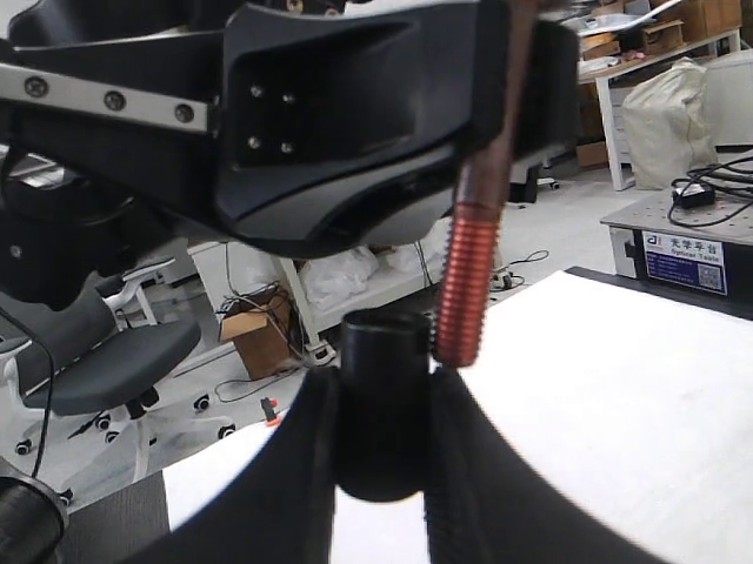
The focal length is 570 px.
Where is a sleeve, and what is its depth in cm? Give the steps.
Location: (384, 400)
Endpoints: (379, 502), (387, 307)
Apparent span = √((387 − 379)² + (502 − 307)²) = 195 px
Actual span ≈ 3.5 cm
Distance = focal length × actual span / apparent span = 570 × 3.5 / 195 = 10.2 cm
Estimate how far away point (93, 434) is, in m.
2.659
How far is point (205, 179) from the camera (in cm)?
15.1
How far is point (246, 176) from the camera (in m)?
0.139
